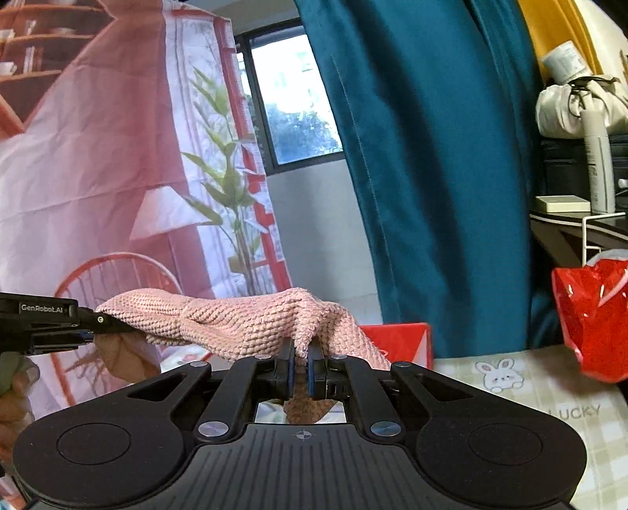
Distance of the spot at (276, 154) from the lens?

approx. 209.1 centimetres

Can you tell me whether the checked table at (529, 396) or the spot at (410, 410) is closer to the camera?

the spot at (410, 410)

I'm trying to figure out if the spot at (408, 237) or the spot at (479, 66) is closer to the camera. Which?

the spot at (479, 66)

